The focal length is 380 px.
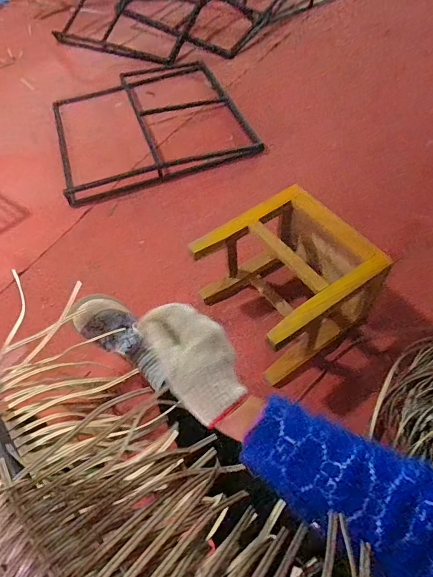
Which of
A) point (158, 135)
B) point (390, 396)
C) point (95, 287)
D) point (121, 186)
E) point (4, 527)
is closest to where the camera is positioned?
point (4, 527)

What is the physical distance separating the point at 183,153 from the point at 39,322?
27.77 inches

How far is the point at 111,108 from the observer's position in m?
1.398

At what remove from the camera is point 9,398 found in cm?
55.7

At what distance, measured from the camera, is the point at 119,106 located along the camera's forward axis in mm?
1386

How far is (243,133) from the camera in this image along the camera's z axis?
125.5 centimetres

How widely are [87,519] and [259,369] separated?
1.564 feet

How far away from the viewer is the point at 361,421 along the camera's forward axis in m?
0.743

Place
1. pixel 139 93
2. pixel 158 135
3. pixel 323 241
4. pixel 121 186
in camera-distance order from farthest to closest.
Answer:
pixel 139 93 > pixel 158 135 > pixel 121 186 > pixel 323 241

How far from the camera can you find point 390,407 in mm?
713

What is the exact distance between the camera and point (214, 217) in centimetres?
102.4

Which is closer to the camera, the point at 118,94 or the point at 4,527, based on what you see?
the point at 4,527

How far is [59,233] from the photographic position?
108.1 cm

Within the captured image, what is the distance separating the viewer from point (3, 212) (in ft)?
3.740

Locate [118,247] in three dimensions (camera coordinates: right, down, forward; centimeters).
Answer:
(-27.0, -11.4, 103.6)

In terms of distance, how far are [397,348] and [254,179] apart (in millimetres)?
597

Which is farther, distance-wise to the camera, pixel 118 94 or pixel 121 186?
pixel 118 94

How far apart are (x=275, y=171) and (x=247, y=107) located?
602mm

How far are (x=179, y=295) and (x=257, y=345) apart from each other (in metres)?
0.243

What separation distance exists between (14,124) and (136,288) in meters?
0.924

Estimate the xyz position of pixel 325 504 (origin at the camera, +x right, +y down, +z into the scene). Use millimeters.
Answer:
(95, 187, 328)

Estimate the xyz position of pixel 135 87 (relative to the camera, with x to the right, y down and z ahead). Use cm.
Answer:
(-31.6, -78.6, 148.0)

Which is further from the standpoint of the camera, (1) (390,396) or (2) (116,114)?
(2) (116,114)
